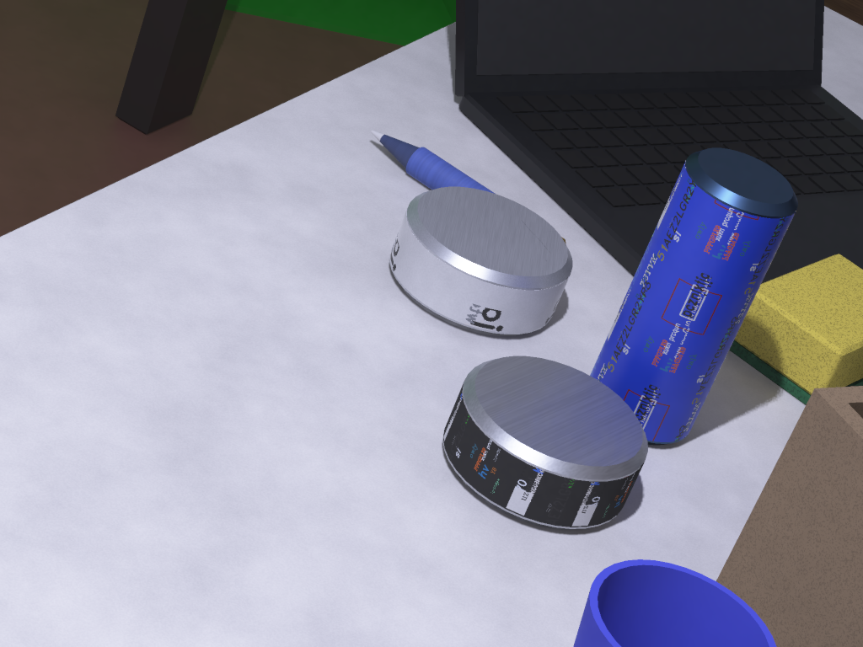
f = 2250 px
delta depth the laptop @ (660, 103) vs the sponge @ (806, 328), in centimetres? Leave out the unit.
Answer:
23.0
What is the distance between the camera and the point at (645, 579), in centimetres? Leave out the unit.
Answer:
81.0
Which of these is closer to the viewer: the can @ (480, 261) or the point at (4, 88)?
Answer:
can @ (480, 261)
How far off is the laptop @ (660, 103) from the can @ (480, 261), in centimetres? Leave out the unit.
Answer:
32.0
